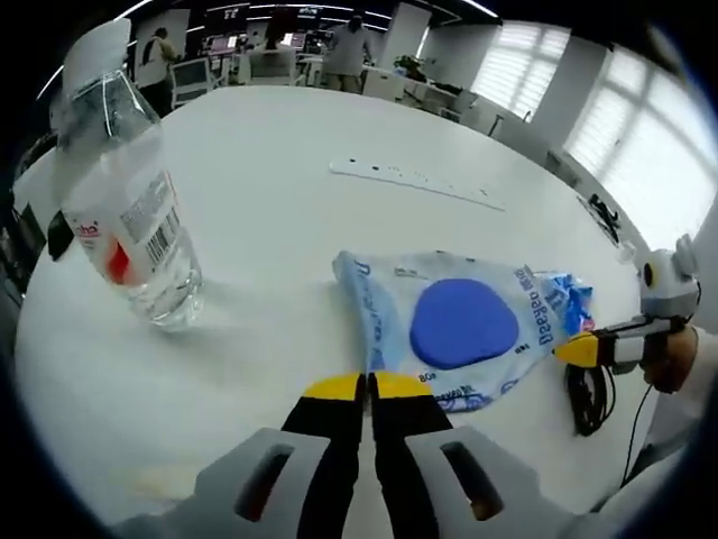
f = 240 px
The crinkly wipes pack at (449, 326) and the glossy white table at (258, 213) sit about 7.6 inches from each other.
The real-world distance between the spot at (539, 372) and the spot at (555, 289) is approximately 3.8 inches.
Seen from the camera, the glossy white table at (258, 213) lies at a depth of 8.1 inches.
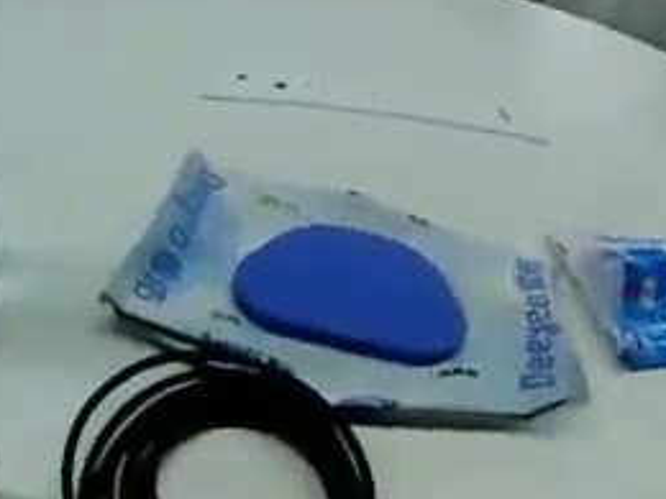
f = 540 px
The spot at (626, 16) and the white table at (341, 6) sit about 50.6 inches from each other.
The real-world distance between the spot at (646, 154) and the spot at (78, 287) is approximately 20.6 inches.
Seen from the camera, the spot at (83, 269) lies at a depth of 10.0 inches.
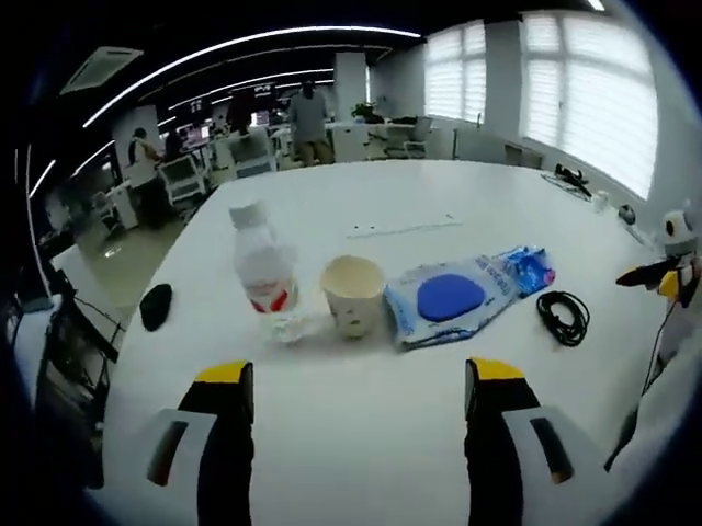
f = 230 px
The blue printed packet at (527, 269) and the blue disc at (450, 296) sit about 7.5 inches from each other.
The real-world distance between the thin strip at (400, 230) and the spot at (399, 110) is approximately 223.4 inches.
Seen from the camera, the blue disc at (450, 296) lies at a depth of 12.2 inches.
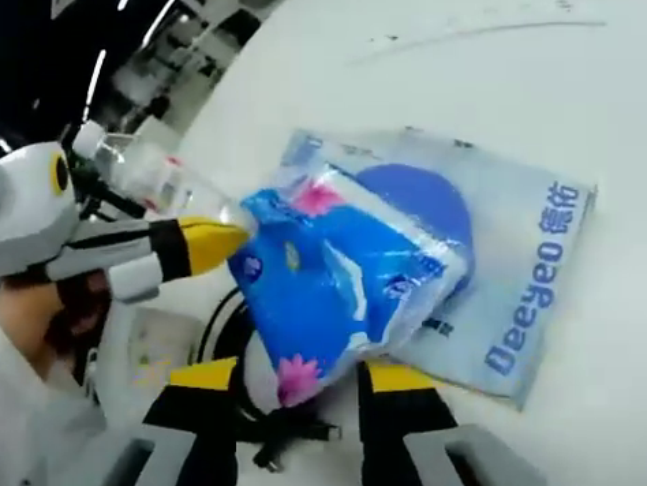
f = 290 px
The spot at (292, 373) and the spot at (193, 326) sit about 5.6 inches from each other.
The real-world distance between the spot at (242, 343) and the tissue packet at (343, 275) is approximately 4.4 inches.
Seen from the camera, the spot at (314, 224) lies at a depth of 6.1 inches.
